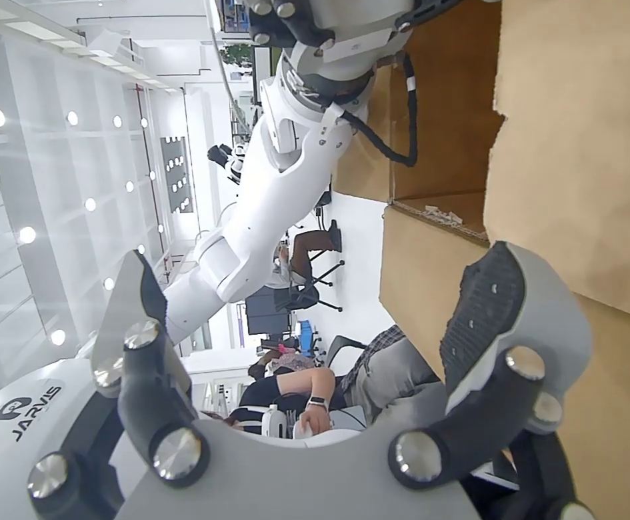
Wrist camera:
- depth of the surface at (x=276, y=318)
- 398.2 centimeters.
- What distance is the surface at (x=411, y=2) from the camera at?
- 14.6 centimeters.
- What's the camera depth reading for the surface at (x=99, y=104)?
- 514.5 centimeters.
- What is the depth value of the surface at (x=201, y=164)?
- 617.9 centimeters.
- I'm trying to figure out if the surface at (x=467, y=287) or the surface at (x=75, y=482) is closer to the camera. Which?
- The surface at (x=75, y=482).
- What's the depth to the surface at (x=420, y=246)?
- 29.3 centimeters.
